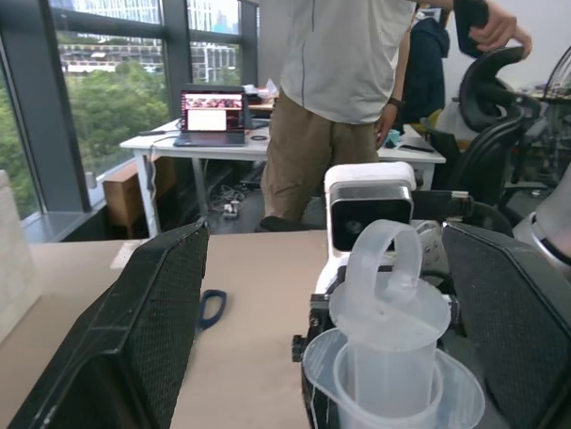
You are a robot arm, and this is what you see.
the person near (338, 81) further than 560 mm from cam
yes
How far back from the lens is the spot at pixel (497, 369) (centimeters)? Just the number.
7.6
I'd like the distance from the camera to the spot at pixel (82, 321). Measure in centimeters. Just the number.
6.1
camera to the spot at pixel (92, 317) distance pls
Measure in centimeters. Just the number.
6.1
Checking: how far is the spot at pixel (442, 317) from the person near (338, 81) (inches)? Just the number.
39.9
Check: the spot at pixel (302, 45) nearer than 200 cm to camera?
yes
